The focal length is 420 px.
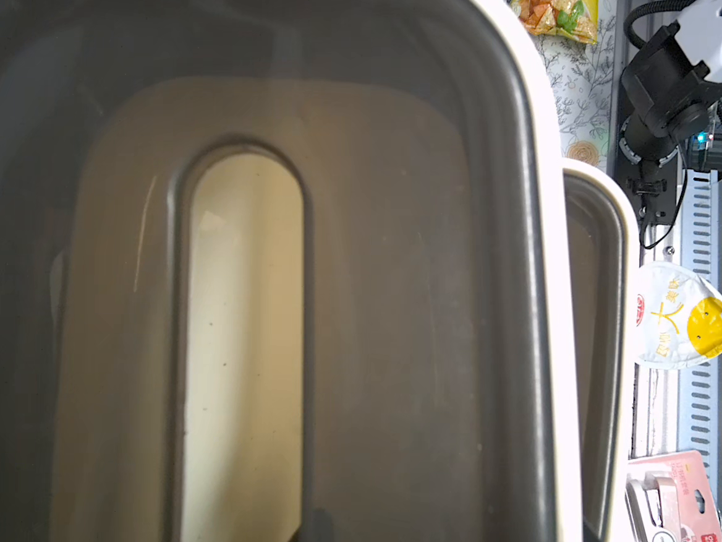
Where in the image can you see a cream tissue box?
(401,240)

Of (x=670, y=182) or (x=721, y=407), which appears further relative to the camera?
(x=670, y=182)

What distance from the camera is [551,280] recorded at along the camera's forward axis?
0.220ft

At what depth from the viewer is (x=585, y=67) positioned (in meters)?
0.521

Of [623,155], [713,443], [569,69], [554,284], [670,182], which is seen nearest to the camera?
[554,284]

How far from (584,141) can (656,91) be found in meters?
0.122

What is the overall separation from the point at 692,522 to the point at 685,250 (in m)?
0.272

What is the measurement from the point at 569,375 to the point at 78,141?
0.294ft

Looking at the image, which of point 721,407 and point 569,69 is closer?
point 721,407

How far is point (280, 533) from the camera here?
10.3 cm

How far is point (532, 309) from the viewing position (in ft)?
0.222

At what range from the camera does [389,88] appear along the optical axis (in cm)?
7.6

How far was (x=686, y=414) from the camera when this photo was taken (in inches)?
15.22

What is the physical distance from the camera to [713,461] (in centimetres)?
36.7

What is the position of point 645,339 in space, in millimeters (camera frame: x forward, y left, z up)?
(340, -261, -59)

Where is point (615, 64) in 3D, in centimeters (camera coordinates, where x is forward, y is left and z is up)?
(51.1, -33.9, 25.7)

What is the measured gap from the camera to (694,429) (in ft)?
1.250

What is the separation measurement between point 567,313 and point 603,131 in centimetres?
53.6
